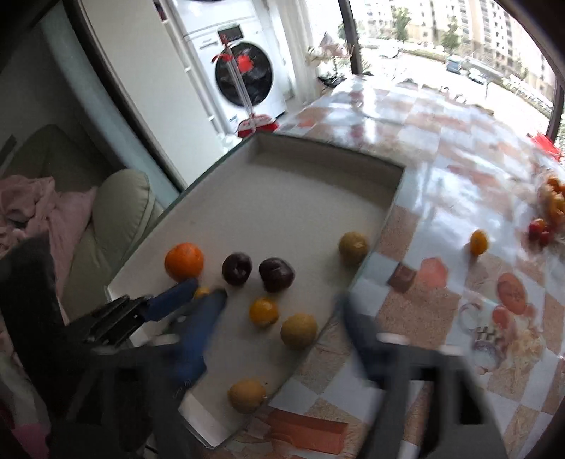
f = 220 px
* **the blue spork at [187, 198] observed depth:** Blue spork not found.
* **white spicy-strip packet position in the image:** White spicy-strip packet not found.
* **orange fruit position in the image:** [263, 311]
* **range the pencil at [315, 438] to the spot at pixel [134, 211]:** Not in frame.
